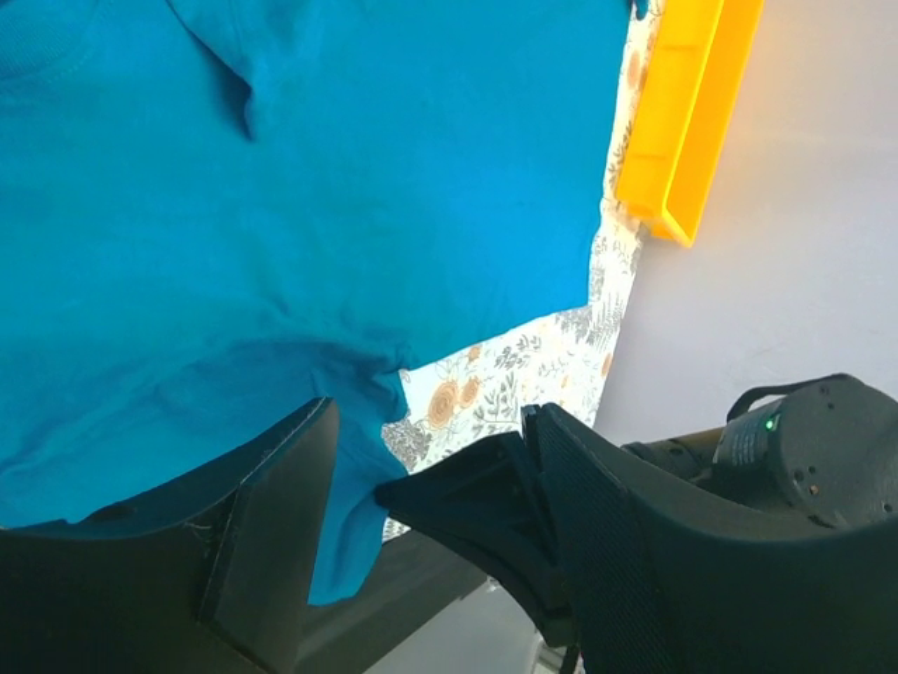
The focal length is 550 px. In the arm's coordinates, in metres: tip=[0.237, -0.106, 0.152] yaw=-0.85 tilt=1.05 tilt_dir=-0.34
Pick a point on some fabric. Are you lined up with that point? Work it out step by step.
Fabric: at (244, 186)
Where the gripper would land if lowered vertically: (149, 305)
Gap right in the picture: about 0.052 m
Gap up in the picture: about 0.040 m
Picture right, in the arm's axes = (cos(yaw), sin(yaw)) = (cos(-0.85), sin(-0.85)) = (0.660, -0.751)
Picture up, in the arm's axes = (-sin(yaw), cos(yaw)) = (0.751, 0.660)
Move = gap right * picture right + gap up * picture up = 0.052 * (0.660, -0.751) + 0.040 * (0.751, 0.660) = (0.064, -0.013) m
Goal = tip + move = (0.237, -0.106) + (0.064, -0.013) = (0.301, -0.119) m
Length of the move = sqrt(0.064^2 + (-0.013)^2) = 0.065 m
Lined up (within 0.02 m)? 0.065 >= 0.02, so no
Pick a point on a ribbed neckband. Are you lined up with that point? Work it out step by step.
Ribbed neckband: at (38, 28)
Where the gripper would land if lowered vertically: (149, 305)
Gap right in the picture: about -0.015 m
Gap up in the picture: about 0.095 m
Picture right, in the arm's axes = (cos(yaw), sin(yaw)) = (cos(-0.85), sin(-0.85)) = (0.660, -0.751)
Picture up, in the arm's axes = (-sin(yaw), cos(yaw)) = (0.751, 0.660)
Move = gap right * picture right + gap up * picture up = -0.015 * (0.660, -0.751) + 0.095 * (0.751, 0.660) = (0.061, 0.074) m
Goal = tip + move = (0.237, -0.106) + (0.061, 0.074) = (0.298, -0.032) m
Length of the move = sqrt(0.061^2 + 0.074^2) = 0.096 m
Lined up (within 0.02 m)? 0.096 >= 0.02, so no
